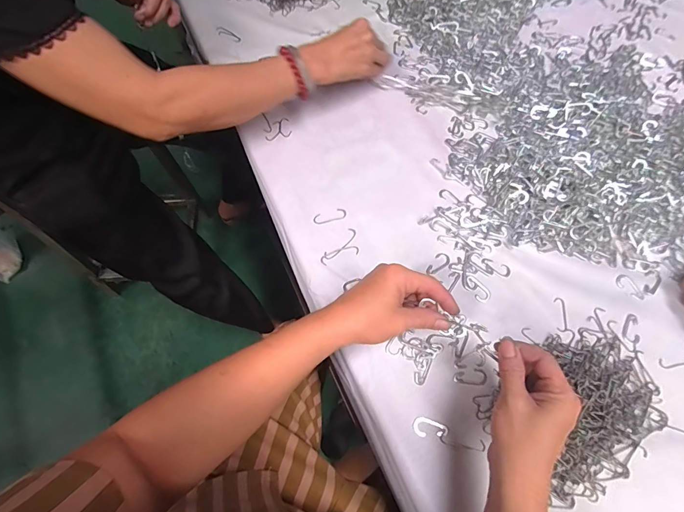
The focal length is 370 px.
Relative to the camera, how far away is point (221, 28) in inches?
25.44

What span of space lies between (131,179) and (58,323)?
87.2 centimetres

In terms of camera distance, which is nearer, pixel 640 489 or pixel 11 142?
pixel 640 489

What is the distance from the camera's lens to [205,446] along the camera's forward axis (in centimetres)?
31.4

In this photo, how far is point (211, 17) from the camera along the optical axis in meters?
0.654

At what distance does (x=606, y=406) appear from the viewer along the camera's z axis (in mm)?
401

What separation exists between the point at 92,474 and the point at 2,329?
4.245ft

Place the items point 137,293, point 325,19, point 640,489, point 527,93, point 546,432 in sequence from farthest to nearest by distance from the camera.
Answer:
point 137,293, point 325,19, point 527,93, point 640,489, point 546,432

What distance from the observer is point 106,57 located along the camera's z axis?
1.243 feet

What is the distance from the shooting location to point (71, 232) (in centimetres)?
67.4

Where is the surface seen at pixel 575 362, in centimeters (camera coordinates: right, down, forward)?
(25.9, 11.8, 41.7)

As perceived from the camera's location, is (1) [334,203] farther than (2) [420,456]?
Yes

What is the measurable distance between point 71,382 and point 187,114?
3.781 feet

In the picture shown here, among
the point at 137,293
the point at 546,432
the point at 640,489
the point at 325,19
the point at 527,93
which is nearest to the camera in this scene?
the point at 546,432

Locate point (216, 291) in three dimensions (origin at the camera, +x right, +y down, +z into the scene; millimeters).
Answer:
(-314, 90, 938)

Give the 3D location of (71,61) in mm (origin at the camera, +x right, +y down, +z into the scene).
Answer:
(-269, -194, 369)

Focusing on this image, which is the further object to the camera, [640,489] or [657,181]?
[657,181]

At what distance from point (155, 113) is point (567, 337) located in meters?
0.542

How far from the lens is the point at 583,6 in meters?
0.692

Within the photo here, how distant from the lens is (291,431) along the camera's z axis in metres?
0.484

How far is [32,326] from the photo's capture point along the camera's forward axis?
1192 millimetres

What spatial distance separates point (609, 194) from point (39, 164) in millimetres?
833

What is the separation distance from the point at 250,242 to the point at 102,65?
2.972 ft
